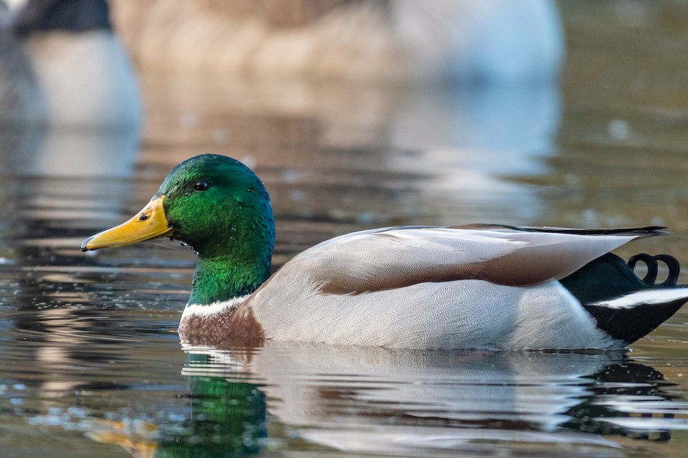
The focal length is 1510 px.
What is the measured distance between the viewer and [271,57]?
56.3ft

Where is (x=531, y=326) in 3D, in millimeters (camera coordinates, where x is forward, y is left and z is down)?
(6063, -751, 391)

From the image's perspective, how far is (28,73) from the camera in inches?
483

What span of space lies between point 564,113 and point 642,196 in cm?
443

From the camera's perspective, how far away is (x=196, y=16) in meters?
17.4

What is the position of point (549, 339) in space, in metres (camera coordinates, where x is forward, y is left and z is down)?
(6.11, -0.83, 0.45)

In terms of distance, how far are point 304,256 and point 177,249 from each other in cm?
230

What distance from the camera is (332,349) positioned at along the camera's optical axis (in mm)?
6050

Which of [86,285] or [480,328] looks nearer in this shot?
[480,328]

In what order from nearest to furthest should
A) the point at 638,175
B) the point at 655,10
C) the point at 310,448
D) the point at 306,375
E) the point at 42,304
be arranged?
the point at 310,448 < the point at 306,375 < the point at 42,304 < the point at 638,175 < the point at 655,10

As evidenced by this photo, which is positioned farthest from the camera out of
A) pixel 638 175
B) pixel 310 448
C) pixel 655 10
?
pixel 655 10

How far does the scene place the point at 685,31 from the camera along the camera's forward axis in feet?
65.8

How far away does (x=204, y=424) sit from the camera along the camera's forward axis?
4971mm

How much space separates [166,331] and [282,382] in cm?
102

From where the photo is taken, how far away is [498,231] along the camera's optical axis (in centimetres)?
617

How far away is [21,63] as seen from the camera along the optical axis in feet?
40.1

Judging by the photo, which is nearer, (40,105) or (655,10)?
(40,105)

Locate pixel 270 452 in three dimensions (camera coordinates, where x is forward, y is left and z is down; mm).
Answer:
(4671, 227, 693)

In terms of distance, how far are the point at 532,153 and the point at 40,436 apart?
8.40m

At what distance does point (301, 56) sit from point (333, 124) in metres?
3.21

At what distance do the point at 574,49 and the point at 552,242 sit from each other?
13952 millimetres

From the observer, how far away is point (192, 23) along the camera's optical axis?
17439mm

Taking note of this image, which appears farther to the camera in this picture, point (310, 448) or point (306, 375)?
point (306, 375)
